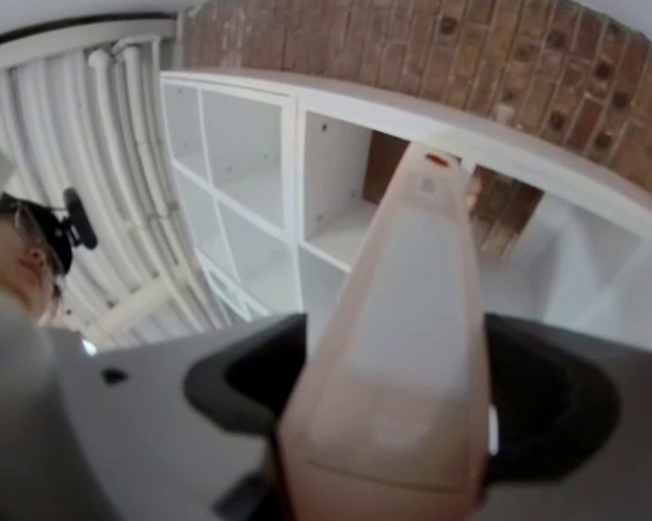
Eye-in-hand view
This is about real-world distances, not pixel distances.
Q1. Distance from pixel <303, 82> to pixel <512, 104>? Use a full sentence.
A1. The distance separating pixel <512, 104> and pixel <303, 82> is roughly 43.3 cm.

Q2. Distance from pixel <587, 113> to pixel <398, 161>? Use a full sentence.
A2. The distance separating pixel <398, 161> and pixel <587, 113> is roughly 47.3 cm.

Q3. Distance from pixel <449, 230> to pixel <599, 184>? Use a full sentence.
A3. The distance separating pixel <599, 184> and pixel <449, 230> is roughly 20.8 cm.

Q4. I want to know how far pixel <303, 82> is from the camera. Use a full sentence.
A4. The range from the camera to pixel <303, 82> is 32.2 cm.

